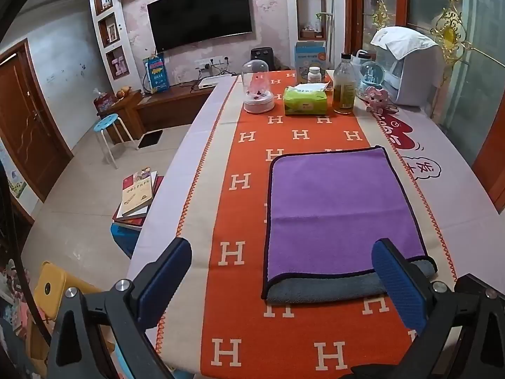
Prompt: Depth reading at the orange H-patterned runner at <219, 330>?
Response: 10.3 in

Prompt: I'd like to know which is nearer the camera: the blue stool at <108, 120> or the purple towel at <332, 203>.
Response: the purple towel

Prompt: Do you know how wide the green tissue pack at <304, 98> is?
Response: 5.4 in

Prompt: For the log: distance between the purple towel at <332, 203> and the blue stool at <108, 120>?
Response: 88.9 in

